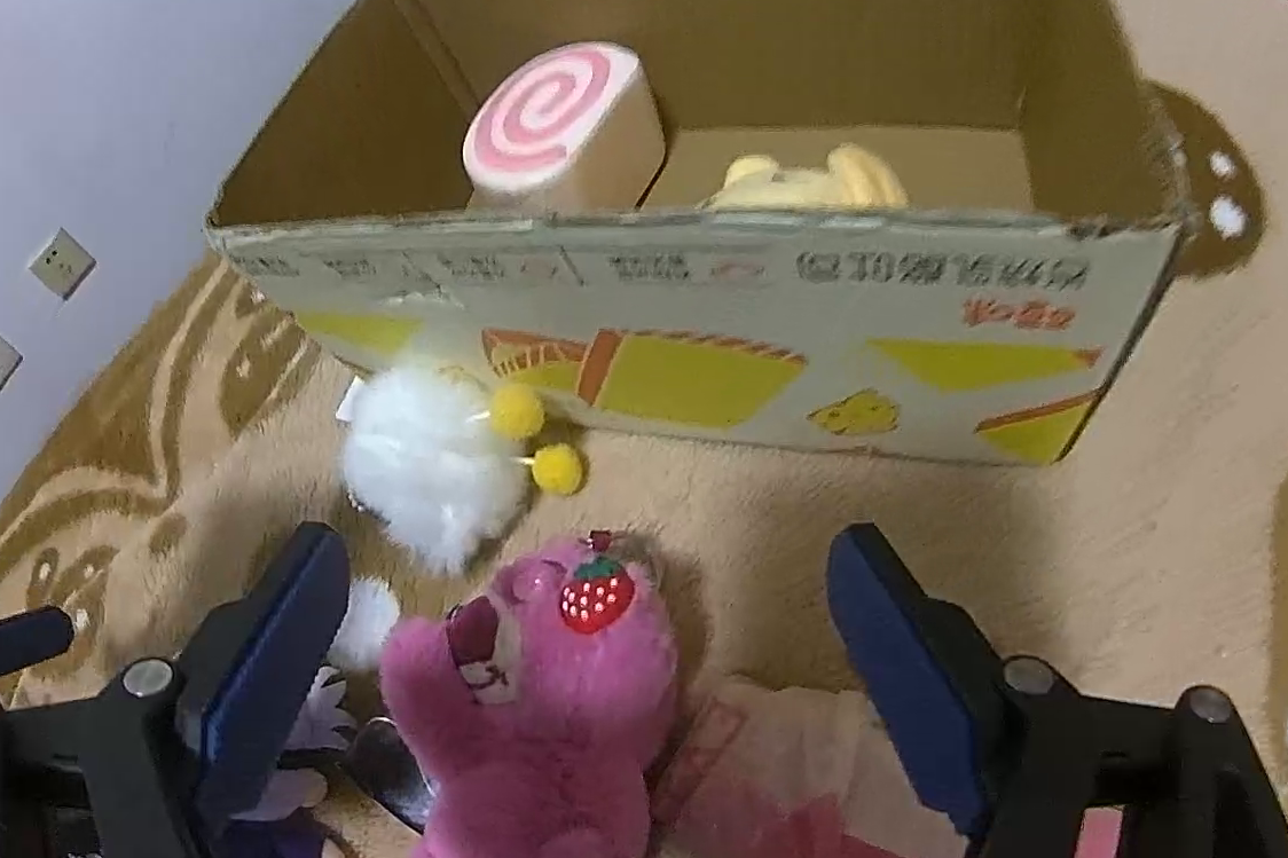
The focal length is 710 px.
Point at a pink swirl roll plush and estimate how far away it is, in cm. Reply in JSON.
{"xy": [563, 133], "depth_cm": 23.2}
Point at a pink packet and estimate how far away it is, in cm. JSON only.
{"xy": [821, 820], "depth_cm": 13.1}
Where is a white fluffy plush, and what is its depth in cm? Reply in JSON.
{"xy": [431, 459], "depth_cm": 20.3}
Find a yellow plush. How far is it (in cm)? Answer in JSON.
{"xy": [821, 185], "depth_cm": 20.5}
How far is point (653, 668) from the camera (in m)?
0.14
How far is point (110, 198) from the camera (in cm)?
91.0
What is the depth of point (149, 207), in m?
0.97
